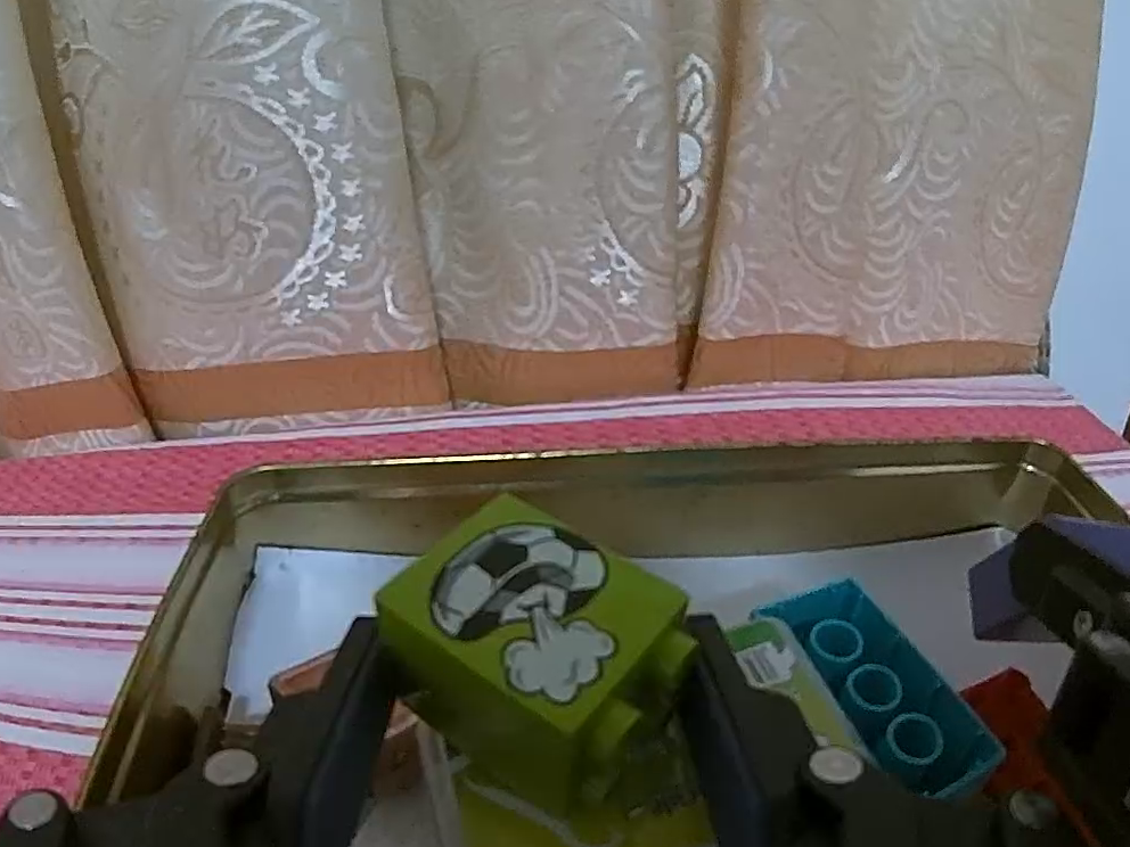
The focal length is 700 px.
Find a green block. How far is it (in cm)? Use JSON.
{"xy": [542, 648], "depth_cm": 9.6}
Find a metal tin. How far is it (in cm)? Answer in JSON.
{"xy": [758, 499], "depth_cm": 22.1}
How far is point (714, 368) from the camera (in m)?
0.34
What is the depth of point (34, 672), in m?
0.19
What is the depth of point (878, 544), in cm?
23.0
